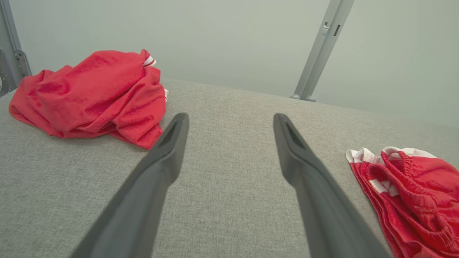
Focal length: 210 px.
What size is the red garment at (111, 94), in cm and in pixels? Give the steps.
Physical size ≈ 19.7 cm
Endpoints: (20, 83), (165, 101)
Size in the image = sqrt((165 - 20)^2 + (101 - 83)^2) = 146 px
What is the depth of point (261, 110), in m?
0.38
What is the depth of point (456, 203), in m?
0.22
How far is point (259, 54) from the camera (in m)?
0.71
